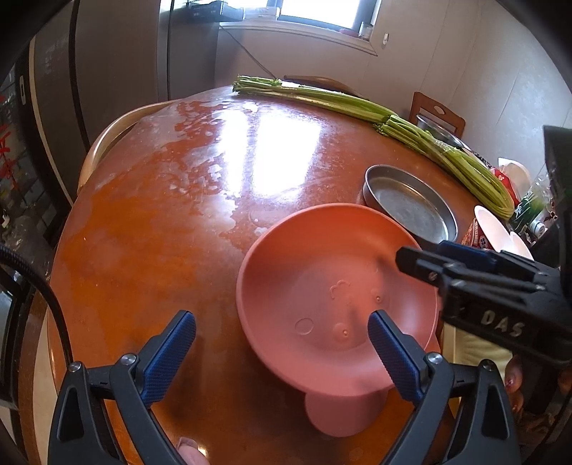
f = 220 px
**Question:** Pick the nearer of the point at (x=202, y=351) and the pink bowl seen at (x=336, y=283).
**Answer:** point at (x=202, y=351)

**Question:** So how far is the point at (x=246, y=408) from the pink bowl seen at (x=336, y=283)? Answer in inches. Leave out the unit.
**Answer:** 4.2

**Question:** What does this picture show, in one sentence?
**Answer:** It shows black robotic grippers around an empty pink bowl on a shiny reddish-brown table, with a metal dish and long green stalks nearby.

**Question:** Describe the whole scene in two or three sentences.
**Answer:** A glossy reddish-brown table with a rounded edge holds a large pink bowl, with a metal dish just behind it and long green stalks along the far edge. Black gripper fingers reach in from the bottom of the picture, and another black gripper reaches in from the right. Chairs stand around the table, and a window lets in bright light at the back.

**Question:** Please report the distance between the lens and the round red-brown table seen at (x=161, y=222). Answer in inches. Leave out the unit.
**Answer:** 6.6

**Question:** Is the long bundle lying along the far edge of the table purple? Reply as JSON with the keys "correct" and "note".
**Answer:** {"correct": false, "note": "The long bundle along the far edge of the table is green, not purple."}

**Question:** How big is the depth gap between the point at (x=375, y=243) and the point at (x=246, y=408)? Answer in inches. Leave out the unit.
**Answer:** 2.9

